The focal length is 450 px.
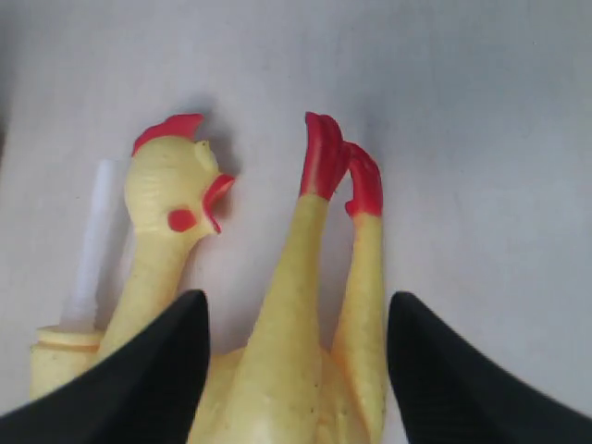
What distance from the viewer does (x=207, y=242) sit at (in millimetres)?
266

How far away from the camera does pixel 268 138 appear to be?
0.911 feet

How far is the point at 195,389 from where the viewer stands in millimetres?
107

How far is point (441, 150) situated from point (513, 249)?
0.062 m

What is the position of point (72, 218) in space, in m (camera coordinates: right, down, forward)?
(-0.144, 0.011, 0.298)

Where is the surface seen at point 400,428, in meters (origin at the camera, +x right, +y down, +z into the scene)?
(0.048, 0.104, 0.210)

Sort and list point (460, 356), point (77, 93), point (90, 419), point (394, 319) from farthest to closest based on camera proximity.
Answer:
point (77, 93) > point (394, 319) > point (460, 356) > point (90, 419)

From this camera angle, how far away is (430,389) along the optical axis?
0.087m

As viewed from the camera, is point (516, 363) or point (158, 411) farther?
point (516, 363)

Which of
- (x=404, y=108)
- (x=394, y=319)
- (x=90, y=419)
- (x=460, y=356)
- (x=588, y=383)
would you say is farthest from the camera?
(x=404, y=108)

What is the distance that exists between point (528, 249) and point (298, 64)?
0.557 ft

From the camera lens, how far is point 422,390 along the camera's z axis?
0.092 meters

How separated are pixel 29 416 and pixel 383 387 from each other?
0.465 feet

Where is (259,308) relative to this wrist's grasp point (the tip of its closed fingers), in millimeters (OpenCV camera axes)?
(-21, 26, 126)

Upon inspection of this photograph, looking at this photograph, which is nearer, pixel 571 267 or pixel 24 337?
pixel 571 267

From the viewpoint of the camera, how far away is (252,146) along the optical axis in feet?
0.915

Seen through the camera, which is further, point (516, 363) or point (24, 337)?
point (24, 337)

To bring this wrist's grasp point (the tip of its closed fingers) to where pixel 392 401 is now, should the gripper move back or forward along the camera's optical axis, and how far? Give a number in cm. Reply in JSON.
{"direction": "forward", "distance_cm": 9.5}

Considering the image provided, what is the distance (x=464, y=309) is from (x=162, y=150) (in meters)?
0.169

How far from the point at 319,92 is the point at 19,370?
9.62 inches

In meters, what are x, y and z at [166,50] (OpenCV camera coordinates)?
(-0.091, -0.107, 0.324)

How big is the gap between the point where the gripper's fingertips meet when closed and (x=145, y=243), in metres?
0.132

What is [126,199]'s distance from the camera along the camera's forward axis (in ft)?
0.771

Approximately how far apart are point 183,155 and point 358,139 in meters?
0.098

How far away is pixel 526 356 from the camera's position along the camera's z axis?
8.10 inches

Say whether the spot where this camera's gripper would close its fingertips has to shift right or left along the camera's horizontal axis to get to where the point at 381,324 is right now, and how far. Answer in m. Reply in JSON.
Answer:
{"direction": "right", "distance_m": 0.035}

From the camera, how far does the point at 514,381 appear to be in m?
0.078
